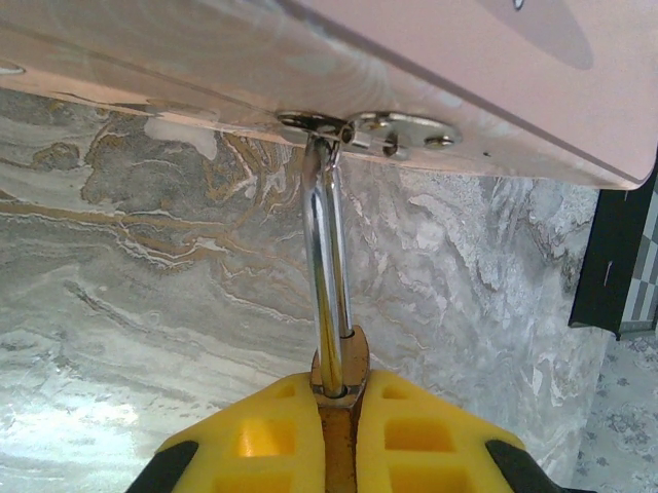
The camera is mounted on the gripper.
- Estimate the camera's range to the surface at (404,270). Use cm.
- Estimated at 19.8 centimetres.
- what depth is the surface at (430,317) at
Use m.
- I'd estimate 0.220 metres.
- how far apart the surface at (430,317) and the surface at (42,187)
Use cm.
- Best guess: 18.3 centimetres.
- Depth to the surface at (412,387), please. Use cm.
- Somewhere near 8.3 centimetres.
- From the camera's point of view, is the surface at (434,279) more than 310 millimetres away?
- no
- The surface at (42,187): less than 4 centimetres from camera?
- no
